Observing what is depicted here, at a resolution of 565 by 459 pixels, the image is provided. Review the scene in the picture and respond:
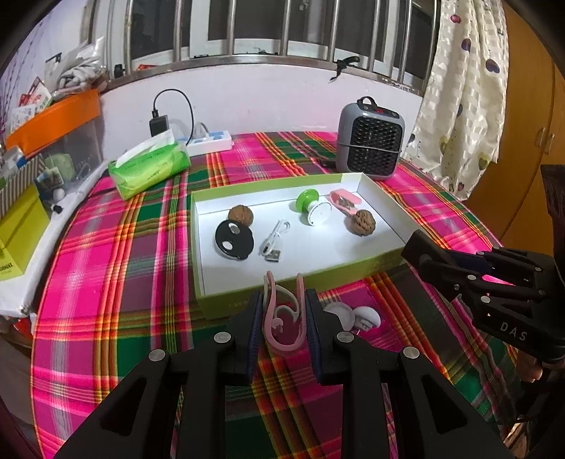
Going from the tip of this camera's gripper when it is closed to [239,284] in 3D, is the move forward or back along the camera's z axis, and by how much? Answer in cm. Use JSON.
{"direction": "forward", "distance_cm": 6.0}

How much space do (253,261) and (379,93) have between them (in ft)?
2.207

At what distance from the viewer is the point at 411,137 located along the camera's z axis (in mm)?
663

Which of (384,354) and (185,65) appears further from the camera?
(185,65)

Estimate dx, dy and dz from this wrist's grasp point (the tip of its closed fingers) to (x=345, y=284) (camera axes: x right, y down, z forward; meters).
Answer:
(0.059, 0.006, 0.063)

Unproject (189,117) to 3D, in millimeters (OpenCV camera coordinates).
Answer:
(-242, -320, 464)

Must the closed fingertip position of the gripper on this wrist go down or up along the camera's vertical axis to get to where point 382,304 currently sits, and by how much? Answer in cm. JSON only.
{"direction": "down", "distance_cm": 2.6}

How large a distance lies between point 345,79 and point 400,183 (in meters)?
0.373

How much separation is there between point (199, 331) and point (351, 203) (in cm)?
21.9

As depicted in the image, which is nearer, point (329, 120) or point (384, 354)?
point (384, 354)

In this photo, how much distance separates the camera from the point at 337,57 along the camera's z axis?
454 mm

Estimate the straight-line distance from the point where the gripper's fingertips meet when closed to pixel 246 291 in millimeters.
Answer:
30

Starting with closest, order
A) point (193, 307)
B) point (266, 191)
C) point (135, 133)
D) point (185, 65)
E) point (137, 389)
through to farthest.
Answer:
point (137, 389) → point (193, 307) → point (266, 191) → point (185, 65) → point (135, 133)

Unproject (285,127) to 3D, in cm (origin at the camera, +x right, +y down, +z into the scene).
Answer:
(1.0, -31.7, 55.9)

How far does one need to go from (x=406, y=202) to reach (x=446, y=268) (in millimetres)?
229

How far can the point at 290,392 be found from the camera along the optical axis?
0.417 ft

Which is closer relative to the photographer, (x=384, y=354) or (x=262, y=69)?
(x=384, y=354)

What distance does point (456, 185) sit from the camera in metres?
0.645

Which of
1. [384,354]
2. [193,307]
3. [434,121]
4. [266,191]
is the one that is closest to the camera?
[384,354]

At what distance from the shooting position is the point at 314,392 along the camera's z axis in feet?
0.417

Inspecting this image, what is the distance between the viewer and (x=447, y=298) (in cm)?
13.3

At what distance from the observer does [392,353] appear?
0.067 m

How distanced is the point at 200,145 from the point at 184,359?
0.424 metres

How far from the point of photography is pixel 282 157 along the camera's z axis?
0.404 m

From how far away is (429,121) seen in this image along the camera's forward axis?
0.578 m

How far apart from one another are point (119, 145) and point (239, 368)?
2.153 ft

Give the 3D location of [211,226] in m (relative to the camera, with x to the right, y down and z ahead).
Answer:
(-0.082, -0.016, 0.243)
